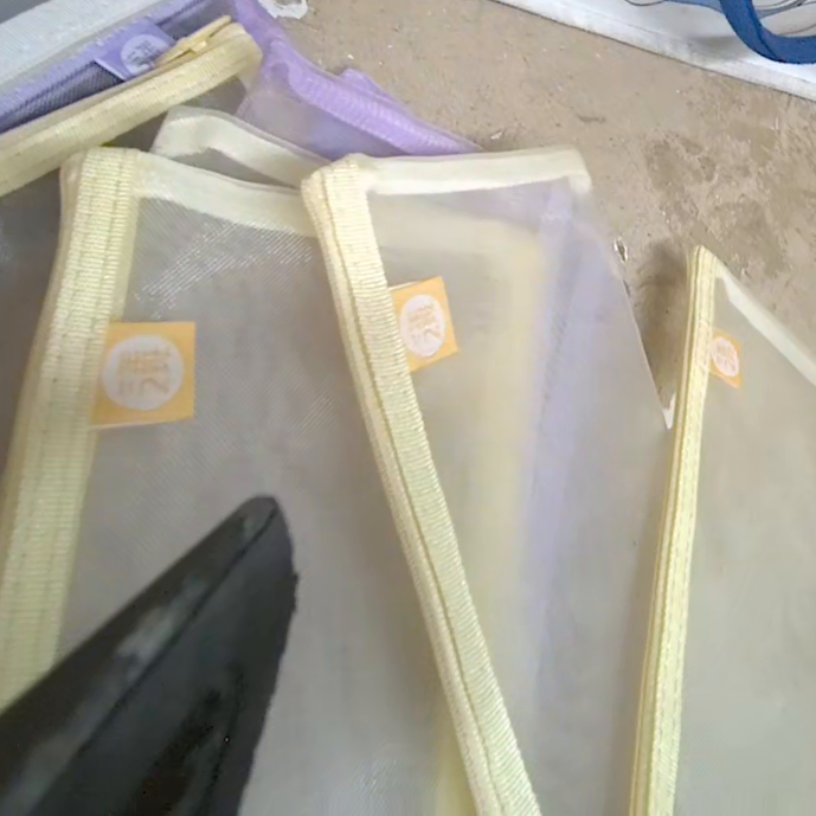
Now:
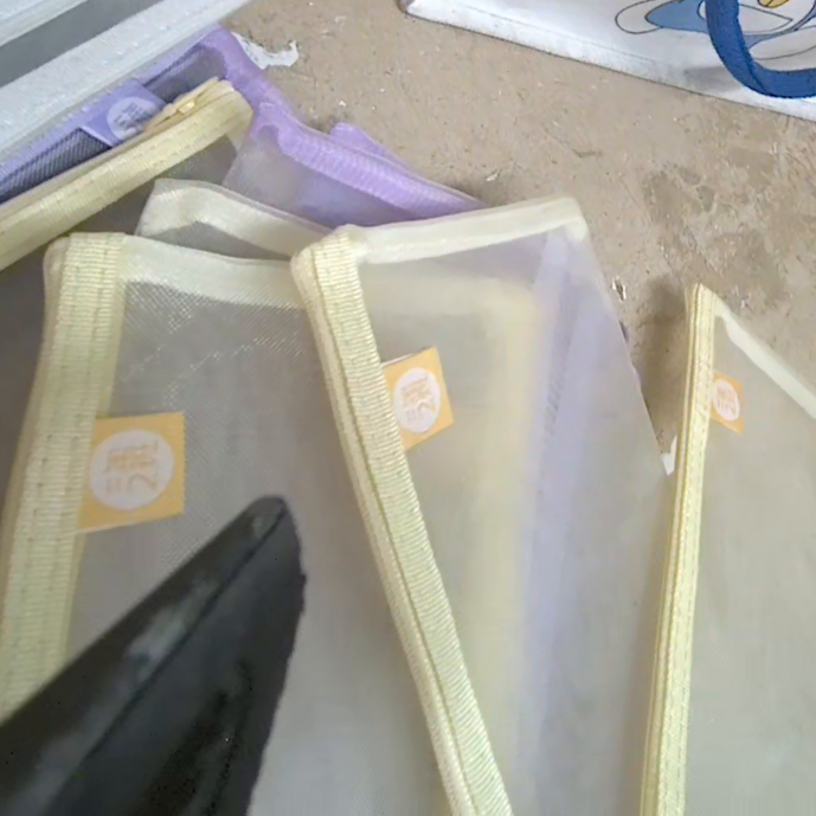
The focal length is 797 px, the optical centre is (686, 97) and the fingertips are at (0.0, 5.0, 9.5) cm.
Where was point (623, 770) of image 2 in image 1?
[620, 703]
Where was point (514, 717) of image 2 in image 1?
[514, 639]
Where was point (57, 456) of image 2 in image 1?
[71, 354]
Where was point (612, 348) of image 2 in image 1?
[614, 301]
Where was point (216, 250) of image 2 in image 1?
[227, 174]
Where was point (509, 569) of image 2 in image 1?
[511, 496]
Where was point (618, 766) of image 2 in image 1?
[616, 699]
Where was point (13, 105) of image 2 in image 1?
[31, 32]
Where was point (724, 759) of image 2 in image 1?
[721, 711]
